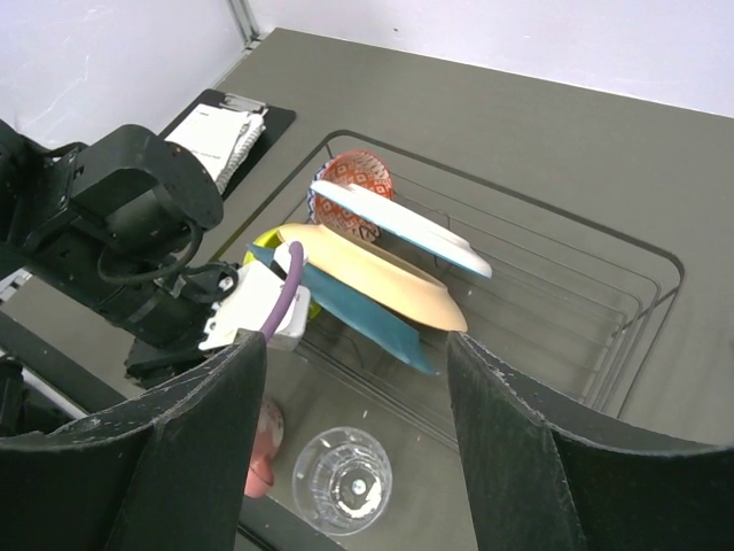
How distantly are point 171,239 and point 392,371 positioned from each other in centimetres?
30.5

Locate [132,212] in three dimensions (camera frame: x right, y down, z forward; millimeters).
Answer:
(-130, -37, 248)

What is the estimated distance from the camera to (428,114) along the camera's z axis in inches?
27.64

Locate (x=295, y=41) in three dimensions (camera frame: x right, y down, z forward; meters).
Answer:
(-0.138, -0.459, 0.863)

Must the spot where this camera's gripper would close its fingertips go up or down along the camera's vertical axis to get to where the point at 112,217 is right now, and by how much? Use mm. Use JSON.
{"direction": "up", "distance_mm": 55}

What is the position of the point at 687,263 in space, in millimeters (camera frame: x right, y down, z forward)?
(370, -18, 512)

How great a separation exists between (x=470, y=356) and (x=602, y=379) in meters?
0.41

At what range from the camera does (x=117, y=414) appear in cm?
8.0

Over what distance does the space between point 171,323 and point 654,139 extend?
64.8 cm

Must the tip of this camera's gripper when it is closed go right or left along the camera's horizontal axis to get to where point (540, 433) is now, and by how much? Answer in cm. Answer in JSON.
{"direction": "right", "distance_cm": 3.2}

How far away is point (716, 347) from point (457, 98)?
0.49m

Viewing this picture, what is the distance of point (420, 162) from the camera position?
652 millimetres

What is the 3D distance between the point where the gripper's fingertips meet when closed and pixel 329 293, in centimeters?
19.7

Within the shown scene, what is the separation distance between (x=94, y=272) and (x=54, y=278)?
0.02 m

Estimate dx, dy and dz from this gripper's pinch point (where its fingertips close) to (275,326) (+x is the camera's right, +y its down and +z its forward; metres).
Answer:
(-0.050, 0.008, 0.115)

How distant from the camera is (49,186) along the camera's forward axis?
0.25 meters

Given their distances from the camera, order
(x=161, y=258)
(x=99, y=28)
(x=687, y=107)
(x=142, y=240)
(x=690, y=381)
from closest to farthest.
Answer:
1. (x=142, y=240)
2. (x=161, y=258)
3. (x=690, y=381)
4. (x=687, y=107)
5. (x=99, y=28)

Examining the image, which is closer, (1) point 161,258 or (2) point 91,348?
(1) point 161,258

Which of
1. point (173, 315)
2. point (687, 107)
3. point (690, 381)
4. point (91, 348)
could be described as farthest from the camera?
point (687, 107)

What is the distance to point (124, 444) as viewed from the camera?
0.06 m

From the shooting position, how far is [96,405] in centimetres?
54.1

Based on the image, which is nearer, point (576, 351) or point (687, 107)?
point (576, 351)

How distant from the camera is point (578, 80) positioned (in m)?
0.68

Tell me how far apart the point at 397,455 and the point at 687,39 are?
0.62 m

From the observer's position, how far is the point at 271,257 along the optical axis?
1.219 ft

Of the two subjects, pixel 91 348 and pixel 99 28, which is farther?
pixel 99 28

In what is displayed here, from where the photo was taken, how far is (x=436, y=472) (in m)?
0.44
